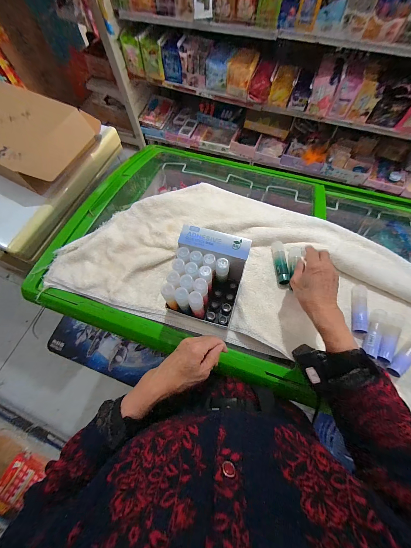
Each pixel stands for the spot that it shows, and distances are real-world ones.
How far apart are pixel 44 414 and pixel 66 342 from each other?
0.373 m

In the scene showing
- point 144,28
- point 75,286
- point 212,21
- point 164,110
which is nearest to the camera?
point 75,286

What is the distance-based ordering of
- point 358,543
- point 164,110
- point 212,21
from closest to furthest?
point 358,543 → point 212,21 → point 164,110

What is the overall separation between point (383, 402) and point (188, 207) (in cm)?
48.4

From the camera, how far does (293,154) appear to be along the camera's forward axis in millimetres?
1539

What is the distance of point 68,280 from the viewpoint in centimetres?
45.8

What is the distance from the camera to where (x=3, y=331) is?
1.338 metres

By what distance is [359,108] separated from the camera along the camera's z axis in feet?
3.831

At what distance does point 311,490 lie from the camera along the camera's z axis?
17.8 centimetres

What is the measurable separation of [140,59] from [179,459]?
1.997m

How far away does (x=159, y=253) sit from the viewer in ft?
1.541

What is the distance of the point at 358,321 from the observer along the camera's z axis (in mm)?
412

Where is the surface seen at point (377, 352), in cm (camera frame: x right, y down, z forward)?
(31.1, 14.1, 38.3)

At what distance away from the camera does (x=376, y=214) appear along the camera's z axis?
661 millimetres

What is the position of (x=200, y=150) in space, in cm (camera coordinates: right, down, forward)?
(-3.9, -100.9, 173.7)

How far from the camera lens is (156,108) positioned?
1725 millimetres

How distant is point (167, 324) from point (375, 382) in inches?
13.27

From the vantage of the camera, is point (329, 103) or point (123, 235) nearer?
point (123, 235)

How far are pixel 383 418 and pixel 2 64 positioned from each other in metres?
2.725

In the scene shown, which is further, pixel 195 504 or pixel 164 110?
pixel 164 110

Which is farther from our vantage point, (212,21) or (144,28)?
(144,28)

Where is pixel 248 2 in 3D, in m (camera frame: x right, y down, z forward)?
(0.204, -1.294, 1.009)

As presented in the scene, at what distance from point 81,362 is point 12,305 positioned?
0.623 metres
